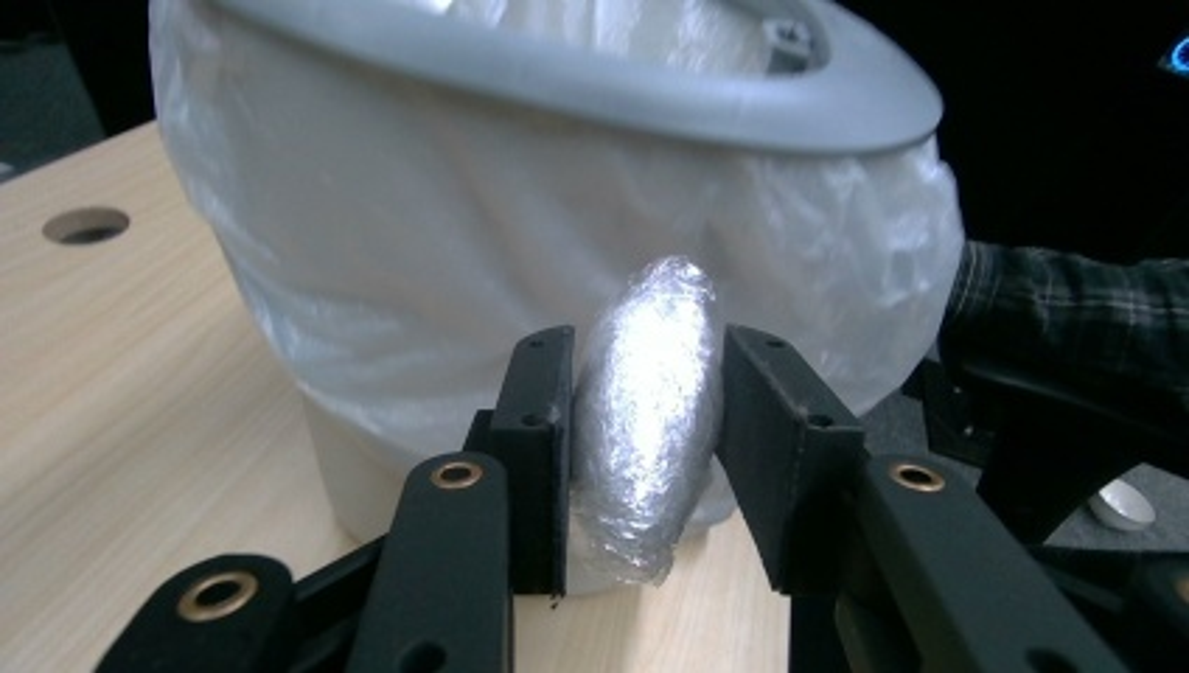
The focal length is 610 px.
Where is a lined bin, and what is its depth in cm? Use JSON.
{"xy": [562, 183], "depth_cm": 13.6}
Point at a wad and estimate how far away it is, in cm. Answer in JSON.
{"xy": [646, 408], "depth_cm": 9.2}
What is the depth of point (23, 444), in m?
0.30
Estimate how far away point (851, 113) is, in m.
0.14
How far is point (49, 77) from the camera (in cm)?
189.7
